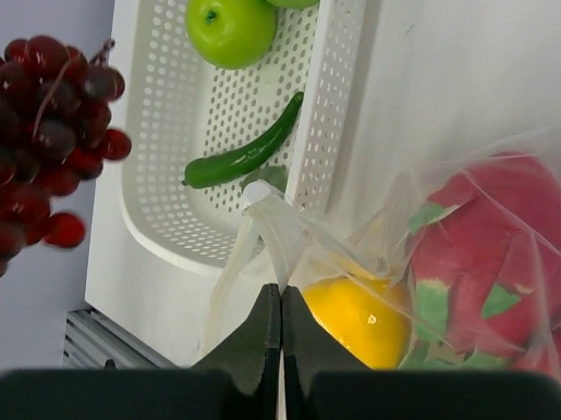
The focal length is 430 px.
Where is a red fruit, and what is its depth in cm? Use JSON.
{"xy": [116, 145], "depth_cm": 21.2}
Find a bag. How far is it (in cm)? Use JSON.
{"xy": [486, 267], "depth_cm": 24.3}
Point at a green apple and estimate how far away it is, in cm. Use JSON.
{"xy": [230, 22], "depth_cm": 36.5}
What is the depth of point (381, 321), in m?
0.265
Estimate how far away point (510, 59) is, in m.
0.291
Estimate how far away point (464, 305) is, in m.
0.248
